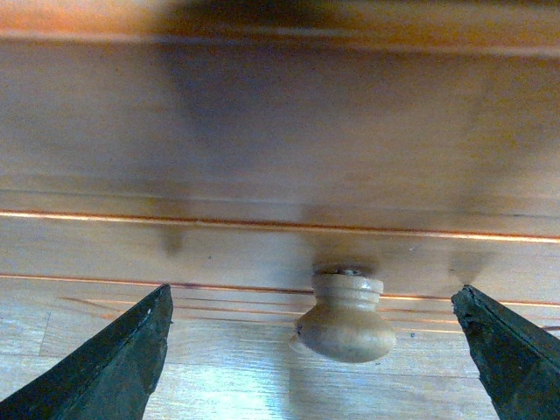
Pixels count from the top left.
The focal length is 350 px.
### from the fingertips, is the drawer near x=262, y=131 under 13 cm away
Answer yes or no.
yes

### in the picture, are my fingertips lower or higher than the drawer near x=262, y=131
lower

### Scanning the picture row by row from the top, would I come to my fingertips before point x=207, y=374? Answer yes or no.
yes

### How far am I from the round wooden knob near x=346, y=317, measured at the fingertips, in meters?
0.020 m

